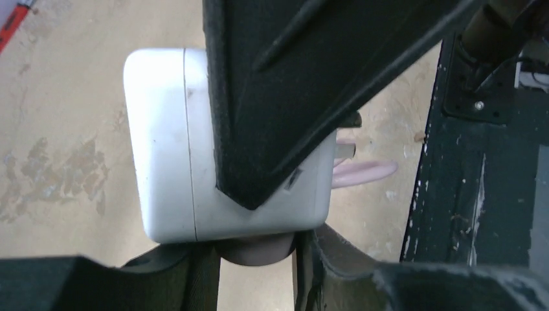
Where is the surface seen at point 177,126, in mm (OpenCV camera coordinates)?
(-26, -8, 72)

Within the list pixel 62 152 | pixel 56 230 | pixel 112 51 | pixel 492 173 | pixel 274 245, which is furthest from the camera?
pixel 112 51

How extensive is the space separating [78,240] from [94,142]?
13.5 cm

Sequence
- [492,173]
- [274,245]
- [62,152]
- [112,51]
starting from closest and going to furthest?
[274,245], [492,173], [62,152], [112,51]

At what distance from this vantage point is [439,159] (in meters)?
0.317

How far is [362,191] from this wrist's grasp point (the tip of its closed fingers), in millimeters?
204

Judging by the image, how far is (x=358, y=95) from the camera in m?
0.064

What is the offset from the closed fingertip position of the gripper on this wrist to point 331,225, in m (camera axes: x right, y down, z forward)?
(0.031, 0.005, -0.028)

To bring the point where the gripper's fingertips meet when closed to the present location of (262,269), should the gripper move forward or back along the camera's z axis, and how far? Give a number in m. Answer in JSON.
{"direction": "forward", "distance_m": 0.165}

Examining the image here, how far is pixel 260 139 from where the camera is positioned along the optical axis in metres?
0.070

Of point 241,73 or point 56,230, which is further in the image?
point 56,230

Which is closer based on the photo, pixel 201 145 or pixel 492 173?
pixel 201 145

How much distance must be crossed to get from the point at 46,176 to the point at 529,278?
510 millimetres

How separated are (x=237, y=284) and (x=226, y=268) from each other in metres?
0.022

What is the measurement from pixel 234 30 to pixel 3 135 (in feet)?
1.826

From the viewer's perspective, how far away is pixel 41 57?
1.536 feet

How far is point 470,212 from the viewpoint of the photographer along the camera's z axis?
29.2 cm

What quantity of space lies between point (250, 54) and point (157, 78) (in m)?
0.024

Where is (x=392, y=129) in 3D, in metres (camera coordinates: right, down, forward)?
(0.140, -0.035, 0.340)

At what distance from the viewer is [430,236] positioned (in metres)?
0.293

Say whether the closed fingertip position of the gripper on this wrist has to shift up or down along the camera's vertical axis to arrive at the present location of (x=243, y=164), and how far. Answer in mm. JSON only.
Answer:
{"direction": "up", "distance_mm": 23}

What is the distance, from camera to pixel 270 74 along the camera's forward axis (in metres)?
0.064

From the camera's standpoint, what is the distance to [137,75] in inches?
2.66

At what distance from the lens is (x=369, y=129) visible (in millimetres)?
344

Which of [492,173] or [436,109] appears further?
[436,109]

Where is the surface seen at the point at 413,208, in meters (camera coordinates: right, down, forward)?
(0.149, 0.057, 0.307)
